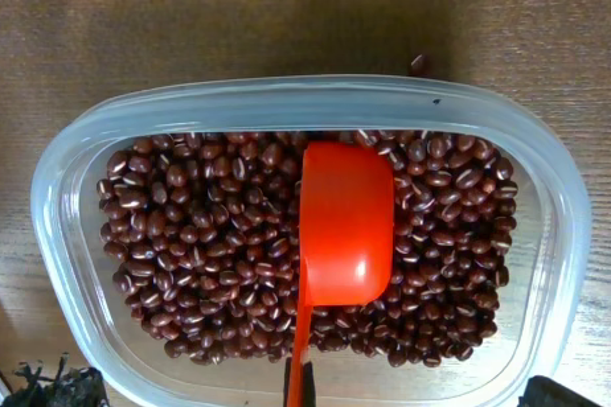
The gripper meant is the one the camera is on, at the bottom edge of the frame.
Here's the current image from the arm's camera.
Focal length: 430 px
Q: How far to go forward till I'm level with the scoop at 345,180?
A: 2.2 inches
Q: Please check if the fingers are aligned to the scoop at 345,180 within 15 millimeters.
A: no
